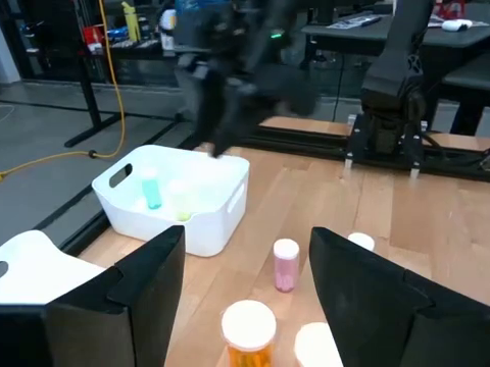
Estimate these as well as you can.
### With pixel rows counted downward from the top edge, which has the smaller row number, the small bottle at [287, 248] or the white cap at [248, 317]?
The small bottle.

### To approach the small bottle at [287, 248] from its side facing away from the gripper, should you come in from the left or right, in the camera's view?
Right.

### Viewed upside down, would the small bottle at [287, 248] look lower in the photo than the white cap at [248, 317]?
Yes.

